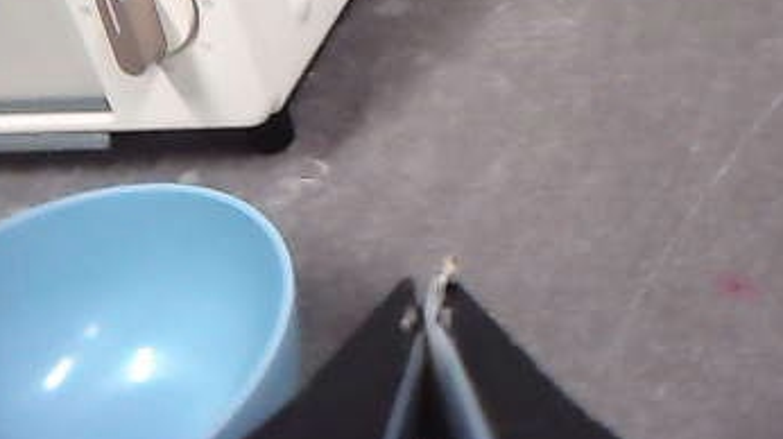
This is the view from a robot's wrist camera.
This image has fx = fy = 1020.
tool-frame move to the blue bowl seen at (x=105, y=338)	left by 10 cm, down by 10 cm, forward by 15 cm
